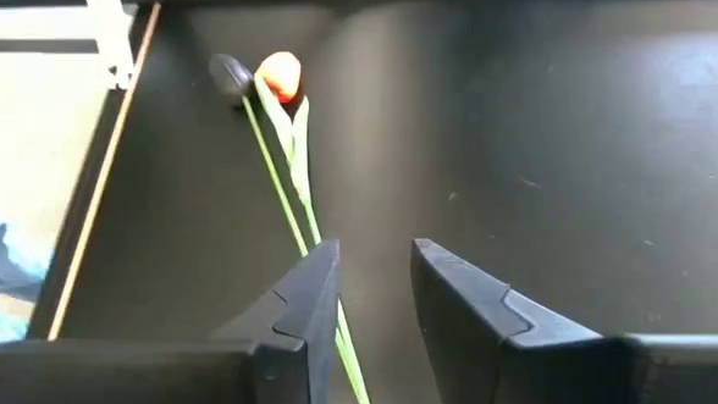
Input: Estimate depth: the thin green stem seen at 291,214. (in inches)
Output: 12 inches.
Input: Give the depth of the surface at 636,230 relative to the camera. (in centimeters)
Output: Roughly 29 centimeters from the viewpoint.
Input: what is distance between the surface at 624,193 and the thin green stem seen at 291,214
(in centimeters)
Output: They're about 25 centimeters apart.
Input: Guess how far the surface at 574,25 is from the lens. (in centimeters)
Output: Roughly 36 centimeters from the viewpoint.
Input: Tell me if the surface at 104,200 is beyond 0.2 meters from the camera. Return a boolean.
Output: true
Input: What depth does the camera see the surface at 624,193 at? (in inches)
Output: Looks like 12 inches.
